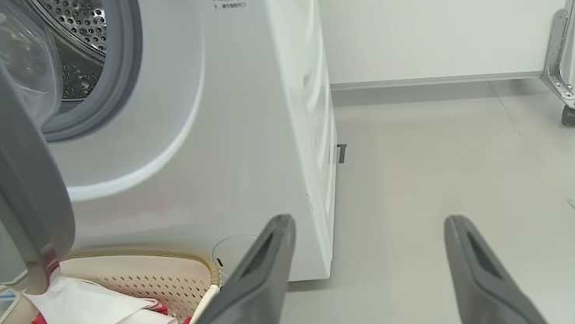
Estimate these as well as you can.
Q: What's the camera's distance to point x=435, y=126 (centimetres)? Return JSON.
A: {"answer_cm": 90.4}
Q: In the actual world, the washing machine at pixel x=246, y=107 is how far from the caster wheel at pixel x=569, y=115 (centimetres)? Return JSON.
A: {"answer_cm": 78.8}
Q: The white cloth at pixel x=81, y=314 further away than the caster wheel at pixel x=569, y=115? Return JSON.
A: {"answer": false}
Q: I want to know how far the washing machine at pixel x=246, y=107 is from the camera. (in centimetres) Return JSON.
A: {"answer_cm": 39.8}
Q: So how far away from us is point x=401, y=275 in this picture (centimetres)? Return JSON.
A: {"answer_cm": 56.4}
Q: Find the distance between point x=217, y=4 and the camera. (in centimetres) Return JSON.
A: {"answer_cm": 34.4}
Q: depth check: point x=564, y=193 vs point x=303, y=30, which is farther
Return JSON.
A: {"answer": "point x=564, y=193"}
